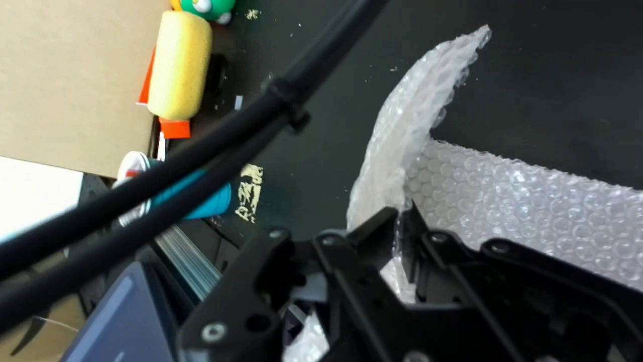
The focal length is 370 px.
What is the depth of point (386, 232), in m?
0.134
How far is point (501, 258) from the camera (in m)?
0.116
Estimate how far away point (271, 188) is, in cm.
46.6
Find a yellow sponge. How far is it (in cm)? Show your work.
Pixel: (184, 43)
Opposite edges: (154, 61), (206, 71)
Size in pixels = sqrt((206 - 154)^2 + (71 - 61)^2) = 53 px
Physical size: about 7.7 cm
Distance from the camera = focal length * physical size / size in pixels = 370 * 7.7 / 53 = 53.8 cm
